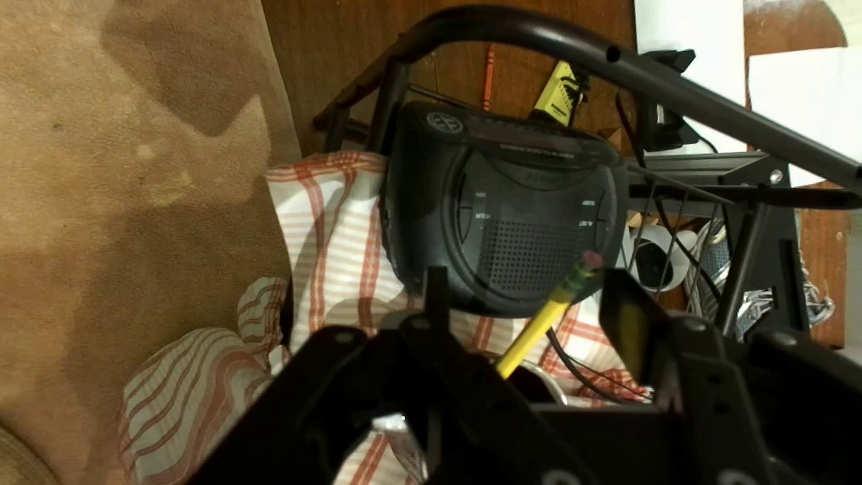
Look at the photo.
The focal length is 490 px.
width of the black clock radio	13 centimeters.
